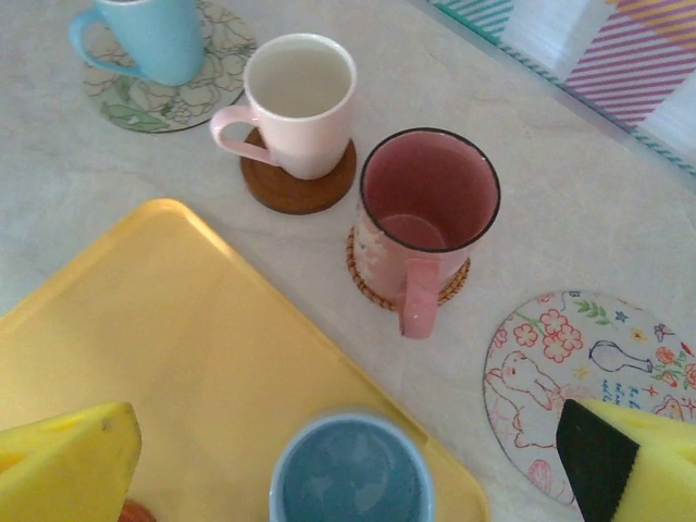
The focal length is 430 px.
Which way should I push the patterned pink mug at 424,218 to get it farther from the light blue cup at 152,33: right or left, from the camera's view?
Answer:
Right
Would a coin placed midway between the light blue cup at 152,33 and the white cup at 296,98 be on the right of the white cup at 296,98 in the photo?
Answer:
No
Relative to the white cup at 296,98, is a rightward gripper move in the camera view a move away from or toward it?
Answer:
Away from
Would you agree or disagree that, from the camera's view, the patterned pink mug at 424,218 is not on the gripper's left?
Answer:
Agree
